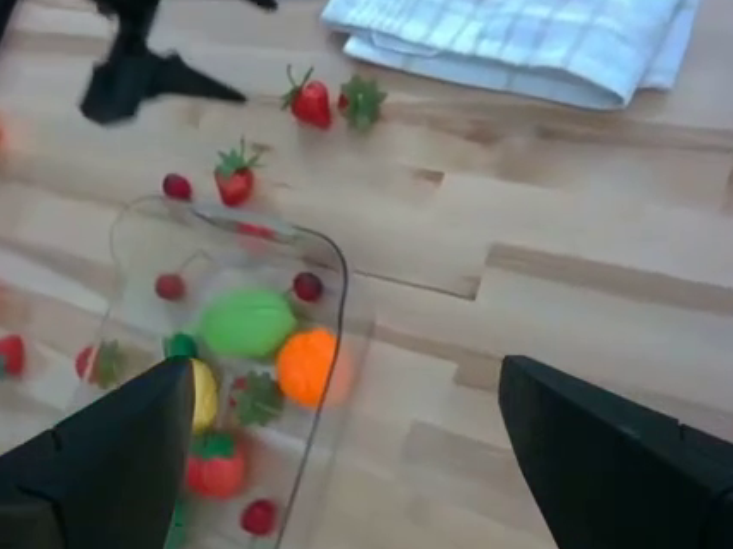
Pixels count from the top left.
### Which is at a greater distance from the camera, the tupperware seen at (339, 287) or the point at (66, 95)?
I'd go with the point at (66, 95).

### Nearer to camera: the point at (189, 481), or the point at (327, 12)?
The point at (189, 481) is closest.

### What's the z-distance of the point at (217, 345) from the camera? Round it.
Roughly 15in.

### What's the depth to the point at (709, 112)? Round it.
I'd estimate 15in.

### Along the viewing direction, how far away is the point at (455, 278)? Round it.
The camera is 16in from the point at (455, 278).

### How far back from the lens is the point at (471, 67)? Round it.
The camera is 16in from the point at (471, 67).

